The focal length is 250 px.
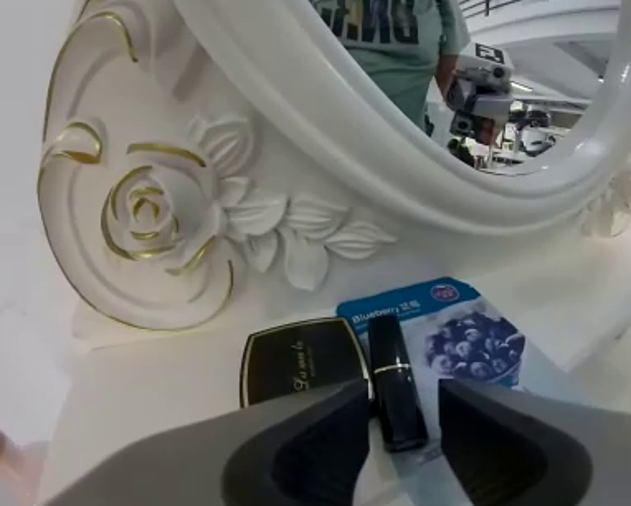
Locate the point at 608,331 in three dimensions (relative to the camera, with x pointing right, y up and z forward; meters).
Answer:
(0.233, -0.068, 0.106)

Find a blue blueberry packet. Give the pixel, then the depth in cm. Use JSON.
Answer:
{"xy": [476, 339], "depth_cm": 13.5}

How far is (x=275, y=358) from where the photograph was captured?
143 millimetres

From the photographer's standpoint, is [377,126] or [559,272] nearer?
[377,126]

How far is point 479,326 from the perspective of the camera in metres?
0.144

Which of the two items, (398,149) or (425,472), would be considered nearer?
(425,472)

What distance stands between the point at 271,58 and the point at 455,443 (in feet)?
0.583

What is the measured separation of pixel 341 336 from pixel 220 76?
15.0 cm

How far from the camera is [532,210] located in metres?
0.152

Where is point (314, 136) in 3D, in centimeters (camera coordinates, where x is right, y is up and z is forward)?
(-0.3, 5.7, 11.9)

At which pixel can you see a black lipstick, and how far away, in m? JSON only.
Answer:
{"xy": [389, 362], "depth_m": 0.124}

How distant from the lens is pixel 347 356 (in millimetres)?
135

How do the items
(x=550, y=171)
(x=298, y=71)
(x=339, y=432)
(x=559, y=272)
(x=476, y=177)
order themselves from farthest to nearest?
1. (x=559, y=272)
2. (x=550, y=171)
3. (x=476, y=177)
4. (x=298, y=71)
5. (x=339, y=432)

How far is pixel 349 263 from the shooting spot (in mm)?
175

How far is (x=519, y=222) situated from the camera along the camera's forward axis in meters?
0.157

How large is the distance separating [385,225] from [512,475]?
0.147m

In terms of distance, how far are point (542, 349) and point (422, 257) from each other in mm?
117

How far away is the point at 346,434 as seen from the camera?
78 millimetres

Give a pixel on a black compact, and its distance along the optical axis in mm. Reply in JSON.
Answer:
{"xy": [299, 359], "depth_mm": 139}

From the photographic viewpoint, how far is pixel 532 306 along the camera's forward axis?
0.155 metres
